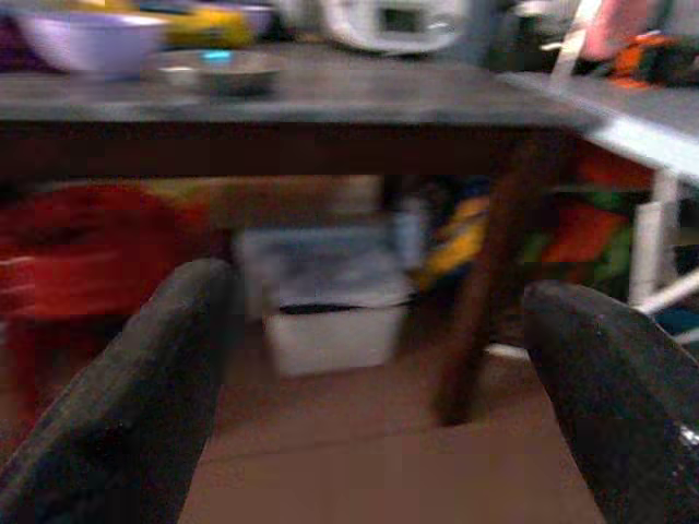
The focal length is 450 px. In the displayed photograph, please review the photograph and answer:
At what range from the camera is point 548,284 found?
0.10 meters

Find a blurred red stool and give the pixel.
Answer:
(76, 250)

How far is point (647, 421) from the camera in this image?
0.06m

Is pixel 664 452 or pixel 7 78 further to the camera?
pixel 7 78

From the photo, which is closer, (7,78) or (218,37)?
(7,78)

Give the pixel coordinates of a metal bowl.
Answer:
(214, 72)

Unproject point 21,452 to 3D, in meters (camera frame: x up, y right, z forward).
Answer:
(-0.024, -0.042, 0.055)

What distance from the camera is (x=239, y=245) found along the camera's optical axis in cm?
111.3

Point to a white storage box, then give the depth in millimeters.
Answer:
(329, 300), 955 millimeters

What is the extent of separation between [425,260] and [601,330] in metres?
1.07

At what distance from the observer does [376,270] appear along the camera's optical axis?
1033 mm

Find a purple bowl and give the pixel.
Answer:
(76, 33)

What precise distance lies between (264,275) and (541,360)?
3.089ft

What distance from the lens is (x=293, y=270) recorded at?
3.329ft

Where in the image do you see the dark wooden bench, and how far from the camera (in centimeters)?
(329, 104), 53.8 centimeters

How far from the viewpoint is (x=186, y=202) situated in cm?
105.0

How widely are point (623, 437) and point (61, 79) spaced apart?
2.233 feet

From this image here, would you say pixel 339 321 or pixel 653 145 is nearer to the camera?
pixel 653 145

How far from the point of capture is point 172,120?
495 millimetres

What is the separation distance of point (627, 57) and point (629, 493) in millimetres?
1054

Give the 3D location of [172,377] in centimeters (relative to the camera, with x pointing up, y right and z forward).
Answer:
(-1.7, -2.7, 6.6)

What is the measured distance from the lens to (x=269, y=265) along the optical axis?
1029mm
